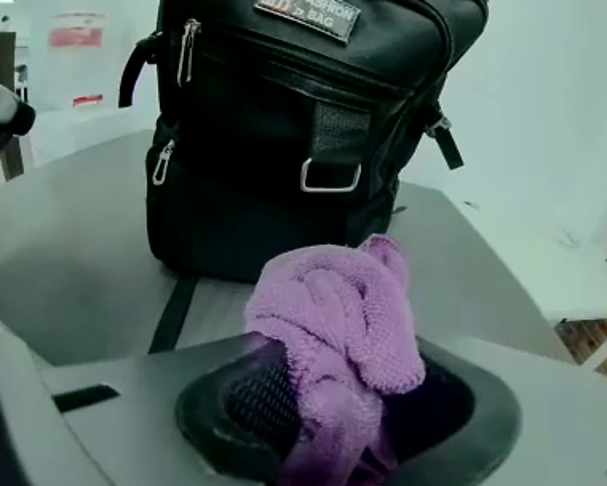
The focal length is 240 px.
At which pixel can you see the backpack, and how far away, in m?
[312,50], 0.120 m

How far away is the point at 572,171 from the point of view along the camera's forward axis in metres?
0.608

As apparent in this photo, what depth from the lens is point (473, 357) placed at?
24.7 cm

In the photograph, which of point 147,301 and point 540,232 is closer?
point 147,301

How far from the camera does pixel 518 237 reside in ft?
1.845

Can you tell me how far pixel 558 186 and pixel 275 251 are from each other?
1.183m

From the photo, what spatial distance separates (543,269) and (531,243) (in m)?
0.146

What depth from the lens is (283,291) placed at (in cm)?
9.2

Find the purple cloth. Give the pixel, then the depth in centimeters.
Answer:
(337, 330), 8.2 centimeters

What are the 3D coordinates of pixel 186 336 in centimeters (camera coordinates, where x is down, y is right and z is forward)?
(10.3, -12.9, 25.6)

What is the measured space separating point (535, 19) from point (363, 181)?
972 mm

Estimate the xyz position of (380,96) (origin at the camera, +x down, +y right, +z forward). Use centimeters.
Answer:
(-9.8, 5.0, 13.7)

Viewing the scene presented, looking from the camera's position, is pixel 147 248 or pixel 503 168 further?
pixel 503 168

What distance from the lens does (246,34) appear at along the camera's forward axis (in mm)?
119

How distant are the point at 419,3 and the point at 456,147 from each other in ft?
0.780

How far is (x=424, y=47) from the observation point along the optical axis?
111mm

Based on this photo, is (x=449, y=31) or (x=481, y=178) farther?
(x=481, y=178)

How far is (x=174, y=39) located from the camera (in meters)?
0.131

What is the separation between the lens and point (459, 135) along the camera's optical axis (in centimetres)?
66.2
